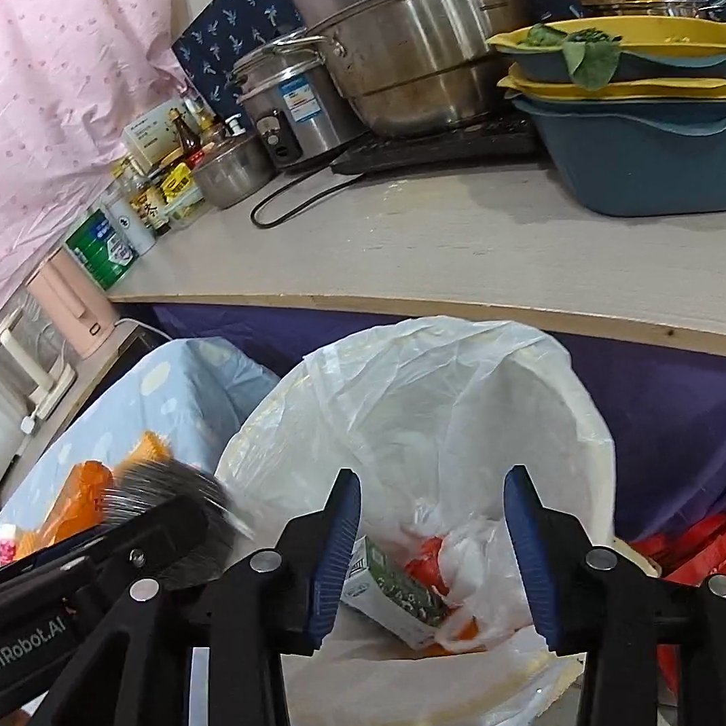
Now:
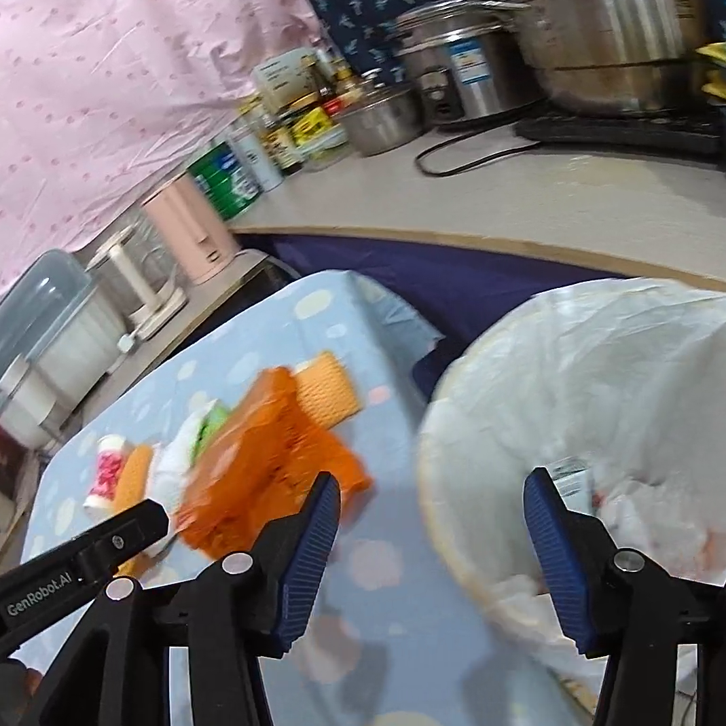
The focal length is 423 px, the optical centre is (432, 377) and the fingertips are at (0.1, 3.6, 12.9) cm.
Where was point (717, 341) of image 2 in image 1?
[507, 377]
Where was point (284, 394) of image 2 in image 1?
[91, 487]
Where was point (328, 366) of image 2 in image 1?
[149, 447]
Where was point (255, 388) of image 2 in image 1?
[68, 484]
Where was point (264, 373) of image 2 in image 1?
[75, 469]
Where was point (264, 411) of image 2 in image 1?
[75, 506]
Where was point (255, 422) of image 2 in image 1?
[69, 516]
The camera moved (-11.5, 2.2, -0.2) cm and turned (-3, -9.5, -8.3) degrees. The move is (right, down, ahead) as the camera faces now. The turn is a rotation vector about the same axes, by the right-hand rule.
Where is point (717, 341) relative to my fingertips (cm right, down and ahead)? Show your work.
In image 1: (507, 377)
Lens distortion: too large to triangulate
Estimated depth ≈ 24.8 cm
Right of the camera ≈ 20.2 cm
Down from the camera ≈ -2.5 cm
From the fingertips = (right, down, depth) − fingertips = (20.2, -2.5, 24.8) − (0.1, 3.6, 12.9) = (20.1, -6.1, 11.9) cm
Between the fingers? no
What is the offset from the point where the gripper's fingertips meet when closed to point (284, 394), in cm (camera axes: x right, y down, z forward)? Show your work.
In image 1: (91, 487)
Lens distortion: too large to triangulate
Estimated depth ≈ 26.4 cm
Right of the camera ≈ -9.6 cm
Down from the camera ≈ 1.1 cm
From the fingertips = (right, down, depth) − fingertips = (-9.6, 1.1, 26.4) − (0.1, 3.6, 12.9) = (-9.7, -2.5, 13.5) cm
Between the fingers? no
